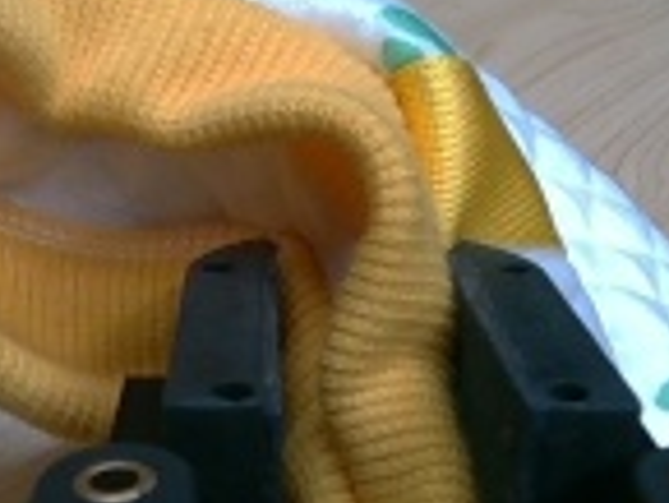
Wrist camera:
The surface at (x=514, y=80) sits 0.365 meters from the camera.
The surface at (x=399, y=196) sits 0.090 meters from the camera.
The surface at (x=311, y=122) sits 0.090 meters from the camera.
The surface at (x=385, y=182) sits 0.090 meters from the camera.
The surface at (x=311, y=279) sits 0.101 meters from the camera.
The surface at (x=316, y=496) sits 0.087 meters from the camera.
